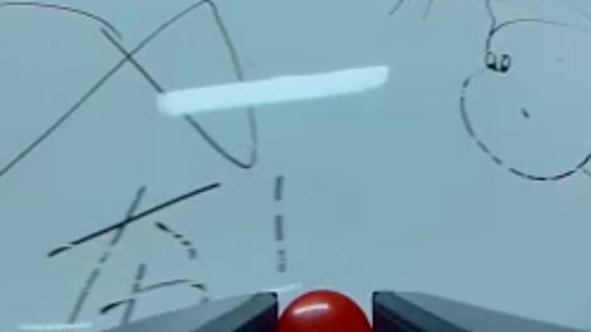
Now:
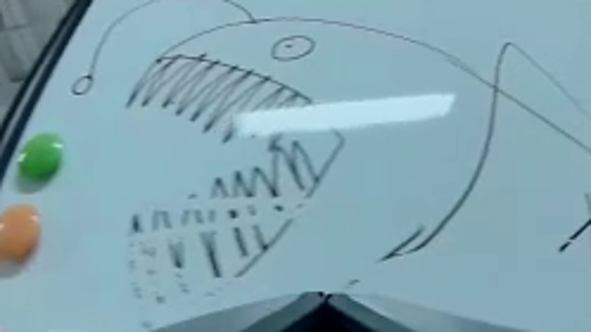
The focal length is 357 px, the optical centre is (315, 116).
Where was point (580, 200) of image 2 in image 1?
[121, 194]
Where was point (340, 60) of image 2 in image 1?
out of view
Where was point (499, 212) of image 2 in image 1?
[9, 198]
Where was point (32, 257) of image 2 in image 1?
out of view
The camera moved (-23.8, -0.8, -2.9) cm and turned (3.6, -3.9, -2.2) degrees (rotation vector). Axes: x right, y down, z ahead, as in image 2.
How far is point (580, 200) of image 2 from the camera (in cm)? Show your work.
Same point in image 1: (121, 194)
Lens distortion: too large to triangulate
Estimated depth ≈ 18.3 cm
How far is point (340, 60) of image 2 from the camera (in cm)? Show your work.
Same point in image 1: out of view, so can't triangulate
Estimated depth ≈ 26.1 cm
